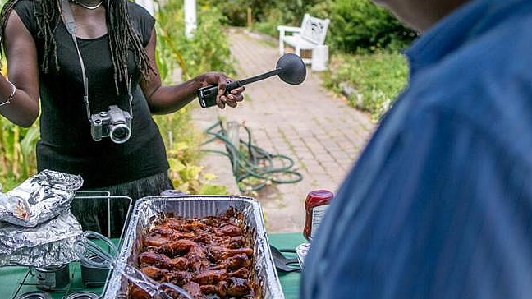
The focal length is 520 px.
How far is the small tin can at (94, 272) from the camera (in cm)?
154.7
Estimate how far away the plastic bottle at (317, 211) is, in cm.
156.0
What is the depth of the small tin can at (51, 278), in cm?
152.3
